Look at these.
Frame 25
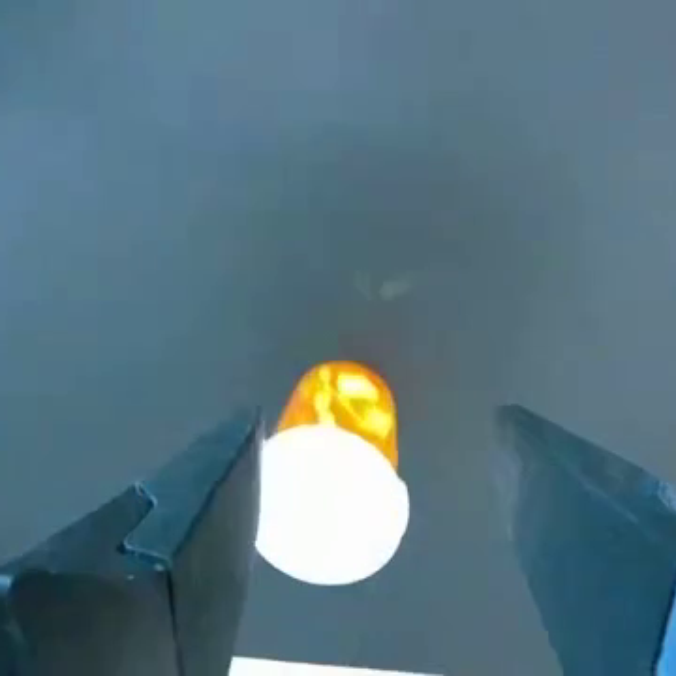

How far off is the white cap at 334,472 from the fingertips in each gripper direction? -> Left: 0.011 meters; down: 0.036 meters; forward: 0.048 meters.
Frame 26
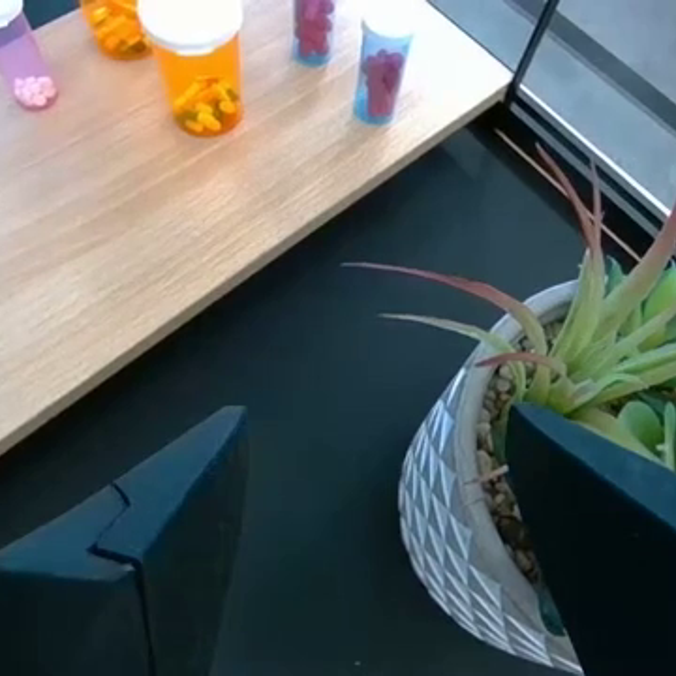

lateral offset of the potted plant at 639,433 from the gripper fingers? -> Right: 0.071 meters.
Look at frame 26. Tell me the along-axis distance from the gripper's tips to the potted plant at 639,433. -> 0.051 meters.
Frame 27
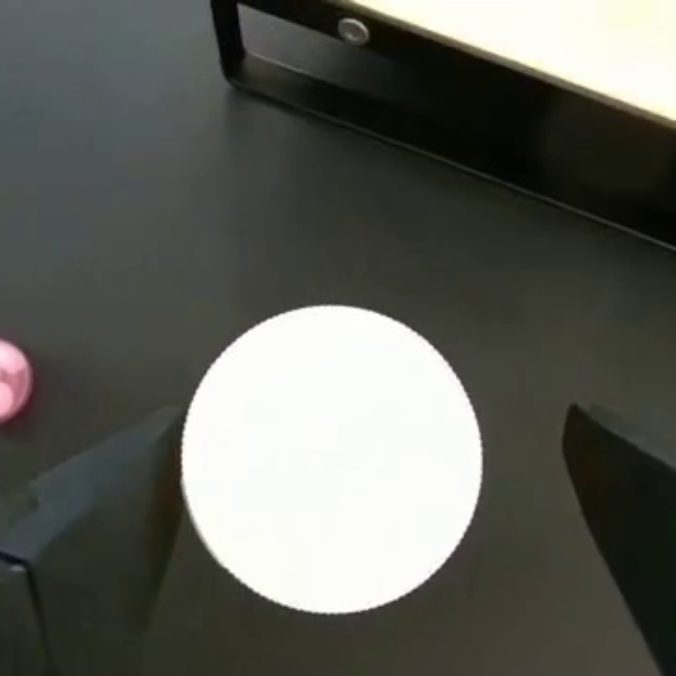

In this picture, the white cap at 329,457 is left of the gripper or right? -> Left.
